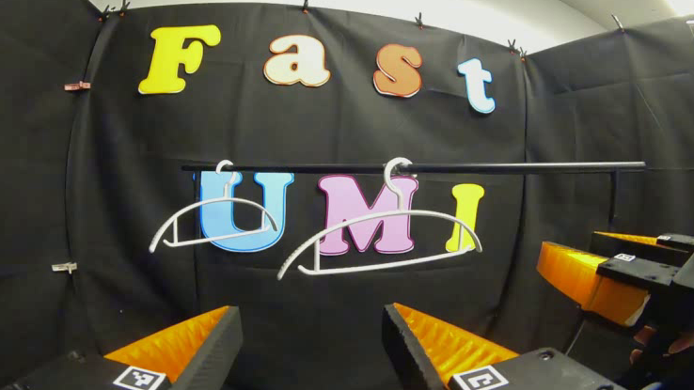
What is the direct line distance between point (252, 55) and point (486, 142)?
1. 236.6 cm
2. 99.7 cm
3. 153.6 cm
2. 99.7 cm
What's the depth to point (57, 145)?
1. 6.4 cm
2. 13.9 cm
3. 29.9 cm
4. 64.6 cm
4. 64.6 cm
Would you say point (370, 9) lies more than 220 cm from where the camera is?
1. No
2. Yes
1. No
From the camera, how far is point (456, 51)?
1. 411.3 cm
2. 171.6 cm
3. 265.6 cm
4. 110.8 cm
4. 110.8 cm
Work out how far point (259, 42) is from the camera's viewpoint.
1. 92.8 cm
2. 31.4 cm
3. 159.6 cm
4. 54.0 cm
1. 92.8 cm
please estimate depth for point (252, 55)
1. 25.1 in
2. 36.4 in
2. 36.4 in
